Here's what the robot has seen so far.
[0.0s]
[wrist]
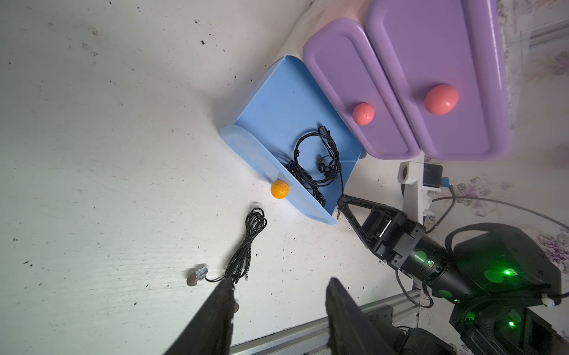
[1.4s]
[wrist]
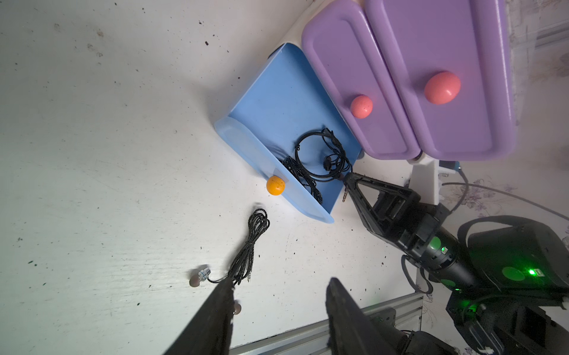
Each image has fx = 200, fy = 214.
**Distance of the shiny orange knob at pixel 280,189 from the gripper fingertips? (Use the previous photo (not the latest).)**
15.7 cm

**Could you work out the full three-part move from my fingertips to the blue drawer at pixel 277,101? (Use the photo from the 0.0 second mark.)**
Left 0.5 cm, then up 4.7 cm, then forward 23.4 cm

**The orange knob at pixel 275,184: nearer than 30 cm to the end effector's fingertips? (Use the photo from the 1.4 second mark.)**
Yes

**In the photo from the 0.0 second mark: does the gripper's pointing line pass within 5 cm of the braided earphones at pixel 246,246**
No

